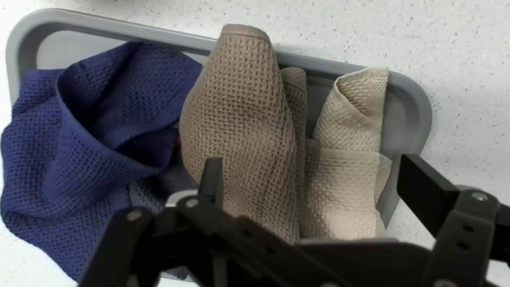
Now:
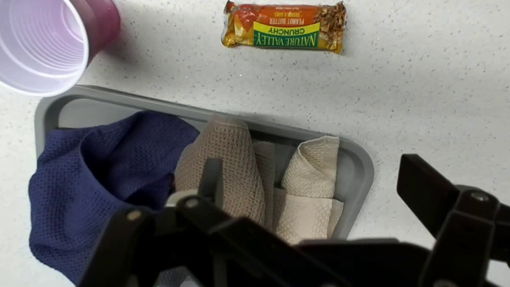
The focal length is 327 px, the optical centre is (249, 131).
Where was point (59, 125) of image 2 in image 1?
[38, 65]
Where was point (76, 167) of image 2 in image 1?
[58, 117]
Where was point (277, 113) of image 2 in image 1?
[306, 43]
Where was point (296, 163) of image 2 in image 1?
[332, 105]
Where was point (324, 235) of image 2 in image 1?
[371, 199]
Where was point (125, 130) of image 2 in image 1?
[115, 65]
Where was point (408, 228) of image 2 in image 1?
hidden
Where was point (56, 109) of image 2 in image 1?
[33, 44]
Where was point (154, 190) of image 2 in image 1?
[154, 145]
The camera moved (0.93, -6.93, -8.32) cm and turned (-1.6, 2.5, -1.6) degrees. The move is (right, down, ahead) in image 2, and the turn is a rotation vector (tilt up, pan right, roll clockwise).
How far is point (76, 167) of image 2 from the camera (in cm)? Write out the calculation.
Match in image 1: (58, 117)
Lens distortion: small
Without the rotation = (58, 117) rotated by (1.6, -2.5, 1.6) degrees = (39, 102)
Disparity in y = 102 - 167 = -65 px
Pixels from centre = 102 - 131 = -29 px
Depth = (focal length × move down - pixels from centre × move ahead) / disparity = (327 × (-6.93) - (-29) × (-8.32)) / (-65) = (-2266.11 - 241.28) / (-65) = -2507.39 / (-65) = 38.6 cm
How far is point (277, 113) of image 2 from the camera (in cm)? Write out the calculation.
Match in image 1: (306, 43)
Lens distortion: small
Without the rotation = (306, 43) rotated by (1.6, -2.5, 1.6) degrees = (294, 35)
Disparity in y = 35 - 113 = -78 px
Pixels from centre = 35 - 131 = -96 px
Depth = (focal length × move down - pixels from centre × move ahead) / disparity = (327 × (-6.93) - (-96) × (-8.32)) / (-78) = (-2266.11 - 798.72) / (-78) = -3064.83 / (-78) = 39.3 cm
